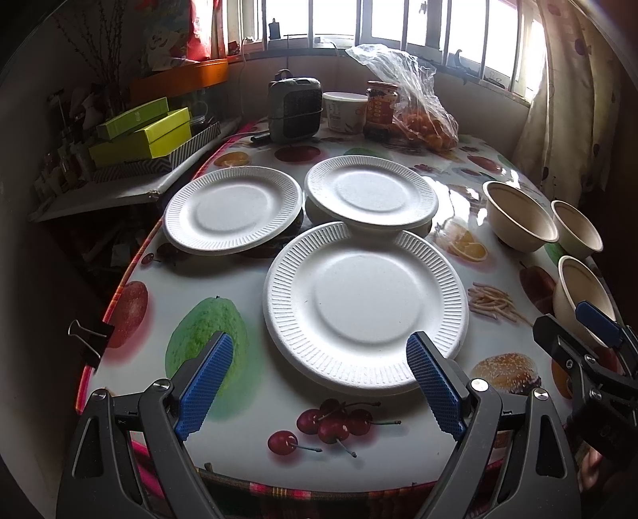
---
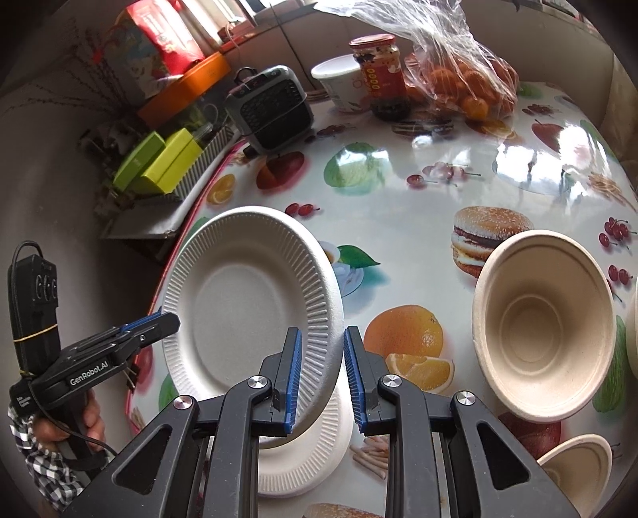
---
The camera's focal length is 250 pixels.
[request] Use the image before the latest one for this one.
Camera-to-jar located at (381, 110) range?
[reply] 0.419m
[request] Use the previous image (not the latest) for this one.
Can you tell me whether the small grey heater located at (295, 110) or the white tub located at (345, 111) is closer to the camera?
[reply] the small grey heater
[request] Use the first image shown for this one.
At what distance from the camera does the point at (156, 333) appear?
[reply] 0.179m
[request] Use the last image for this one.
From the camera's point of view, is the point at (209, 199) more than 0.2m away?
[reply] yes
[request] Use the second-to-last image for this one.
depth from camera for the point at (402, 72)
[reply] 0.423m
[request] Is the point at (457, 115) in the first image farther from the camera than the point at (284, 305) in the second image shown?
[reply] yes
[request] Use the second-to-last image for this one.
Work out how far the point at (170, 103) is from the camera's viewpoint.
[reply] 0.466m
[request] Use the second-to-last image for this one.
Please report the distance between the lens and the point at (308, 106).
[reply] 0.395m
